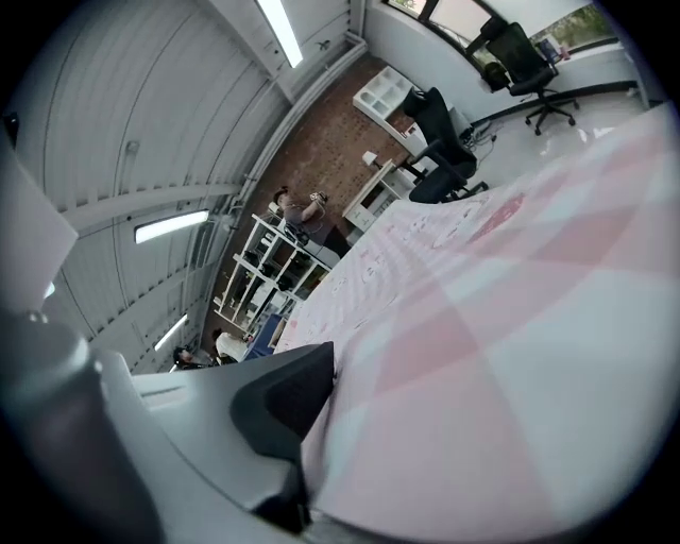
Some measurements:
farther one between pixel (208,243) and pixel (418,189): pixel (208,243)
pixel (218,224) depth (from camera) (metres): 2.6
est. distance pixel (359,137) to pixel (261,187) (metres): 2.2
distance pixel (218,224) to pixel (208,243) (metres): 0.5
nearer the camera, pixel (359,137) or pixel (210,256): pixel (359,137)
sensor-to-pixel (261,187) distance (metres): 2.9
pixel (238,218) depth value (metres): 3.1
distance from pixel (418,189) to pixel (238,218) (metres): 3.5
